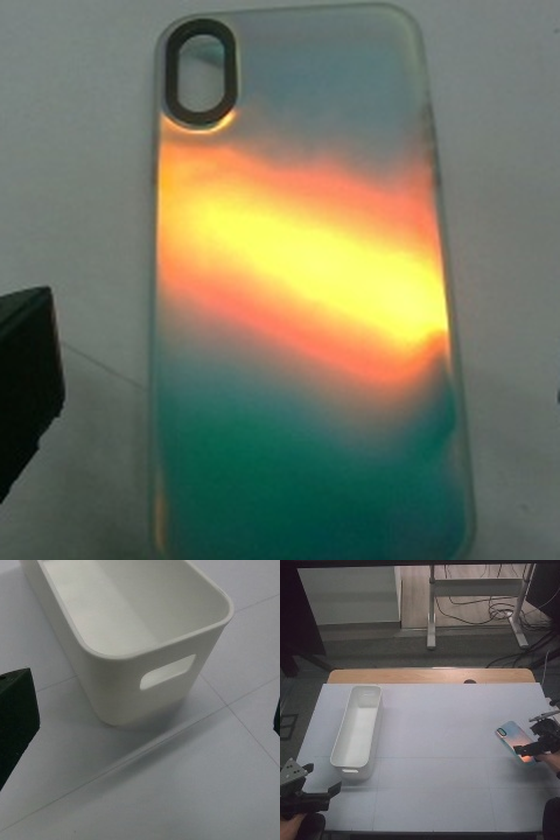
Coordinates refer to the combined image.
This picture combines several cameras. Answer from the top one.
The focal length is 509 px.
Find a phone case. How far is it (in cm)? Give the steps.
Position in the image: (306, 290)
Edge pixels: (155, 281), (444, 281)
Apparent span = 444 − 155 = 289 px
Real span ≈ 7.7 cm
Depth = focal length × real span / apparent span = 509 × 7.7 / 289 = 13.6 cm
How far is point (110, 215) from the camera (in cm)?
14.0
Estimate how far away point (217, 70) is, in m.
0.149
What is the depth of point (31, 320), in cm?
8.1
